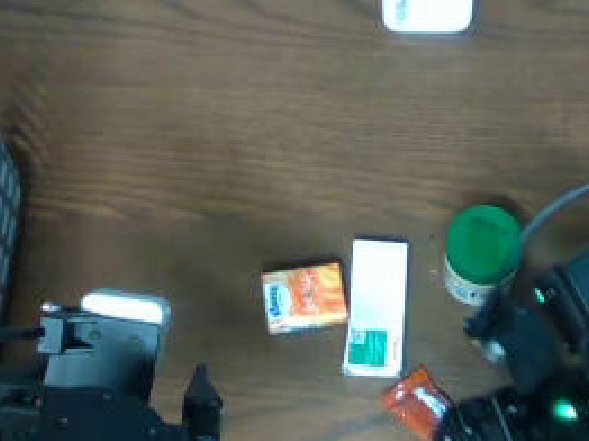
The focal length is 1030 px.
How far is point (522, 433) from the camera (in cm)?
71.3
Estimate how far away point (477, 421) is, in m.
0.72
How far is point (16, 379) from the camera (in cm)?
55.6
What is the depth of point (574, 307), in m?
0.66
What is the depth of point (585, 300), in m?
0.64
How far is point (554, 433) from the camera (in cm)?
70.3
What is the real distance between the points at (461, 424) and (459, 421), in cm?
0.2
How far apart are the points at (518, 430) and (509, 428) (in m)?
0.009
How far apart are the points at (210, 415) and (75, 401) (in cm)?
13.2
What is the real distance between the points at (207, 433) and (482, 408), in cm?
22.0
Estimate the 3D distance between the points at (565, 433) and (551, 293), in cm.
10.2
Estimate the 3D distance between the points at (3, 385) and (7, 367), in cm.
1.0
